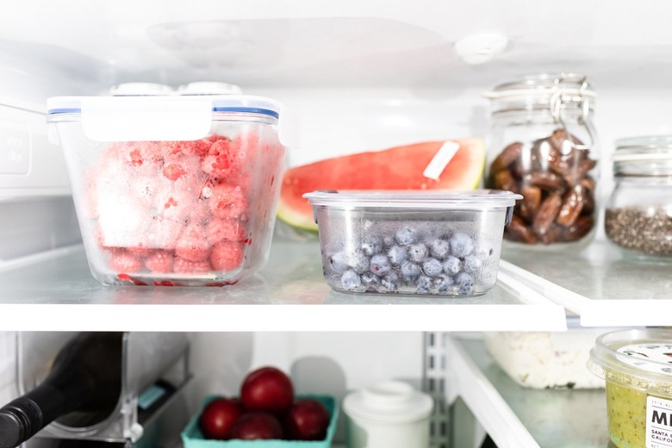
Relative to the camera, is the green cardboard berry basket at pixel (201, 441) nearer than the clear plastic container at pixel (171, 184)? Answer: no
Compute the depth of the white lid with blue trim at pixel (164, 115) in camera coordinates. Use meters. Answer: 0.621 m
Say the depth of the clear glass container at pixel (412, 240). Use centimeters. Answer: 61.6 cm
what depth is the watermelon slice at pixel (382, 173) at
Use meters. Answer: 0.863 m
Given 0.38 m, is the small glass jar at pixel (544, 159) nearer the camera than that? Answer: no
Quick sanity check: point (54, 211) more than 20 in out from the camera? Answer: yes
